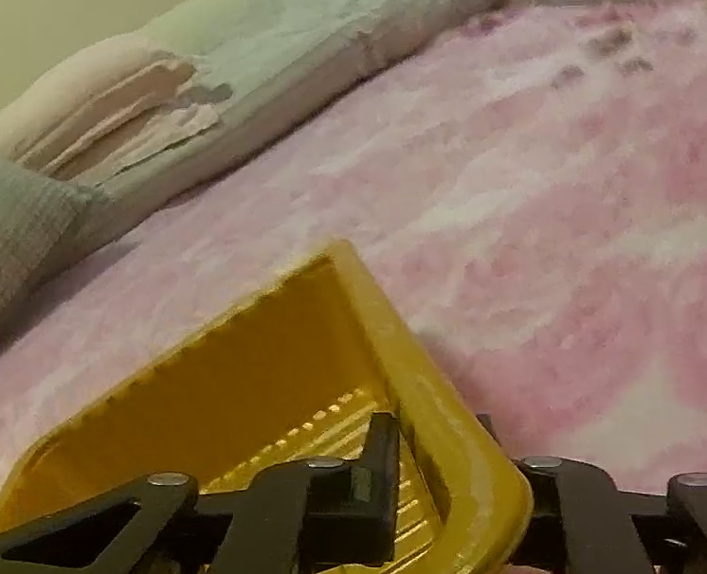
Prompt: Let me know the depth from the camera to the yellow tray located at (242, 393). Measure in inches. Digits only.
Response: 12.5

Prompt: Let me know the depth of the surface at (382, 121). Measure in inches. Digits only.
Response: 30.4

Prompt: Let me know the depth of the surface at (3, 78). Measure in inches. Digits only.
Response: 74.0

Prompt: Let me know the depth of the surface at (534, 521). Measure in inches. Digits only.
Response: 3.5

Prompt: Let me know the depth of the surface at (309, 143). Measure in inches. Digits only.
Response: 33.6

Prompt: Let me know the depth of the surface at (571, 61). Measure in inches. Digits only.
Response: 24.2

